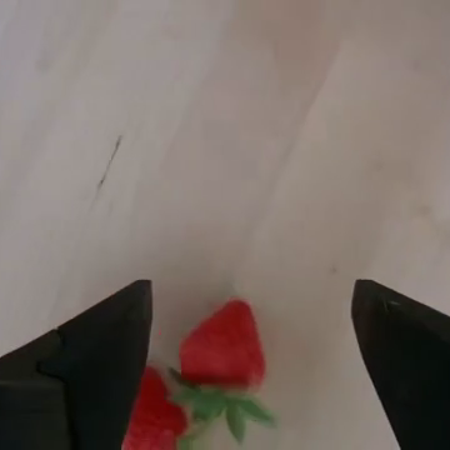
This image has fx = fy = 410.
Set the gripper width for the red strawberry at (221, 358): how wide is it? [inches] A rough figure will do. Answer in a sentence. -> A grasp on the red strawberry at (221, 358) requires a jaw opening of about 1 inch.
